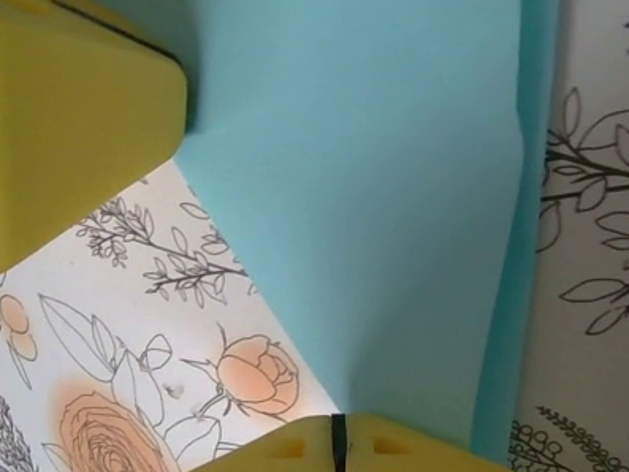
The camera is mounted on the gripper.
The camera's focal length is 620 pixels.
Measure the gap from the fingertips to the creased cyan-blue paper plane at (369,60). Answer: 2.2 inches.
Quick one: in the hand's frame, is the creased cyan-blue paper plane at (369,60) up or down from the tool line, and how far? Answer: 2.1 inches up.
